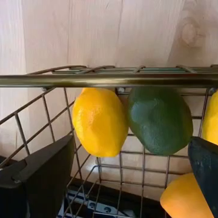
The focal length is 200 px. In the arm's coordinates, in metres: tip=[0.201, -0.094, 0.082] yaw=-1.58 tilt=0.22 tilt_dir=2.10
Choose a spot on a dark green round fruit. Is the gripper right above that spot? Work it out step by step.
Dark green round fruit: at (160, 121)
Going straight down, the gripper lands at: (133, 105)
Offset right in the picture ≈ 0.022 m
Offset up in the picture ≈ -0.009 m
Picture right, in the arm's axes = (cos(yaw), sin(yaw)) = (cos(-1.58), sin(-1.58)) = (-0.009, -1.000)
Picture up, in the arm's axes = (-sin(yaw), cos(yaw)) = (1.000, -0.009)
Move = offset right × picture right + offset up × picture up = 0.022 × (-0.009, -1.000) + (-0.009) × (1.000, -0.009) = (-0.009, -0.022) m
Goal = tip + move = (0.201, -0.094) + (-0.009, -0.022) = (0.192, -0.116) m
Distance to move = √((-0.009)² + (-0.022)²) = 0.024 m
Lined up (within 0.02 m)? 0.024 ≥ 0.02, so no
